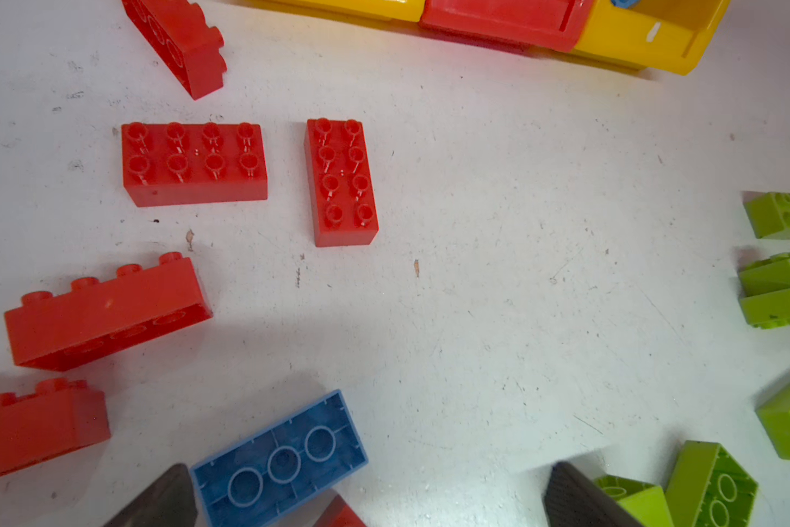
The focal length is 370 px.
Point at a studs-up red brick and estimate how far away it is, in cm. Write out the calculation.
Pixel: (336, 144)
Opposite edges: (310, 185), (371, 178)
Size in pixels = √((371 - 310)² + (185 - 178)²) = 61 px
Real size ≈ 3.2 cm
Distance = focal length × real size / size in pixels = 370 × 3.2 / 61 = 19.4 cm
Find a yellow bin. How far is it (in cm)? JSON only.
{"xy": [658, 33], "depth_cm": 27.7}
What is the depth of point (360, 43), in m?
0.250
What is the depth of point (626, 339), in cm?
24.2
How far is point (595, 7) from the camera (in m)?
0.253
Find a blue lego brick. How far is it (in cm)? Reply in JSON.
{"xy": [274, 471], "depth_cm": 15.3}
